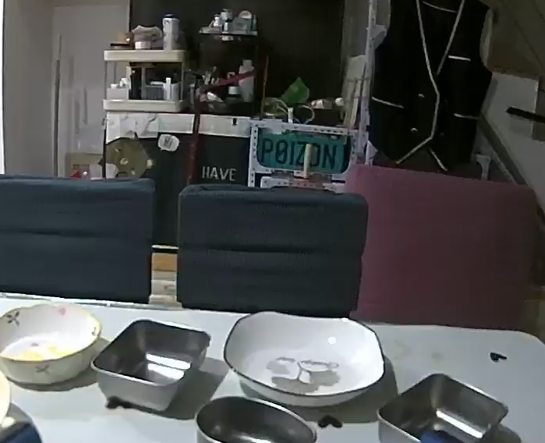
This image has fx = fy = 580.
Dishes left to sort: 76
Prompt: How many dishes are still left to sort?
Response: There are 76 dishes left to sort.

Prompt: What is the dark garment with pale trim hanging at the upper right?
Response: A vest

Prompt: How far does the square steel dish at (152, 363) lie from the point of view of this shot? Measure in cm. Round it.
Response: Looks like 71 cm.

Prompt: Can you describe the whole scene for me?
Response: Several bowls and metal dishes sit on a pale table with chairs lined up along its far side. Behind them is a cluttered area with small shelves of bottles and containers, a sign, and clothing hanging to the right.

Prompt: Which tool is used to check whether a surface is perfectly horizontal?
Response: A spirit level

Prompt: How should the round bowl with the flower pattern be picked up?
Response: Gently by the rim, keeping it level

Prompt: Camera-to-point (23, 340) range? Measure in cm. Round it.
Response: I'd estimate 71 cm.

